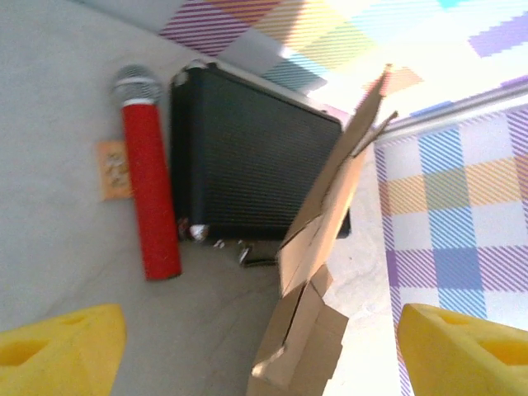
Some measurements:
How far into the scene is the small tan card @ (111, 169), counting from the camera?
0.332 m
